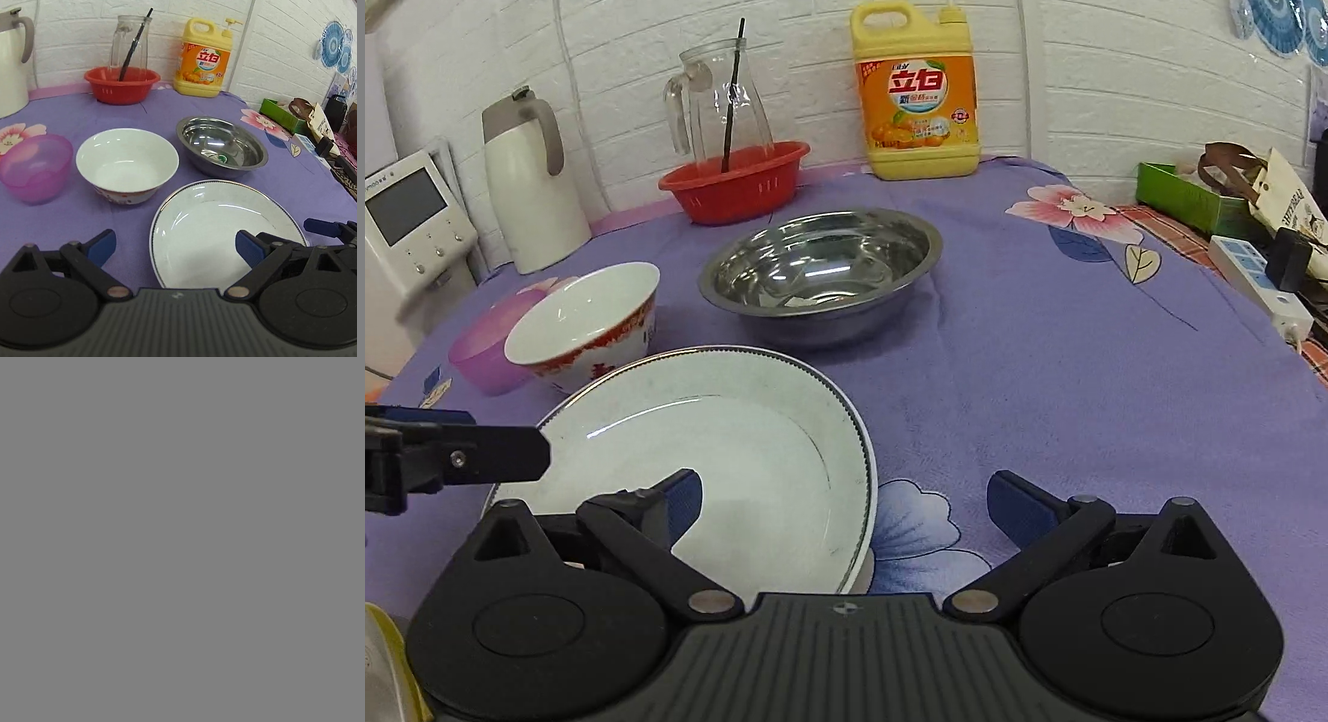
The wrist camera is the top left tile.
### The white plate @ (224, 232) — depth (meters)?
Close to 0.218 m.

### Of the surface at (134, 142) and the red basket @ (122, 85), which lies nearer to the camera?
The closer one is the surface at (134, 142).

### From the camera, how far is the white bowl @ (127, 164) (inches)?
10.1 in from the camera.

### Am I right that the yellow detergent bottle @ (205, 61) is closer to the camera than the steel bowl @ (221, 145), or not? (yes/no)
no

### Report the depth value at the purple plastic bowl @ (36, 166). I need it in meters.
The purple plastic bowl @ (36, 166) sits about 0.232 m away.

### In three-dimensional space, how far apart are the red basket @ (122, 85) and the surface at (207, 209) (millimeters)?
Roughly 303 mm in a straight line.

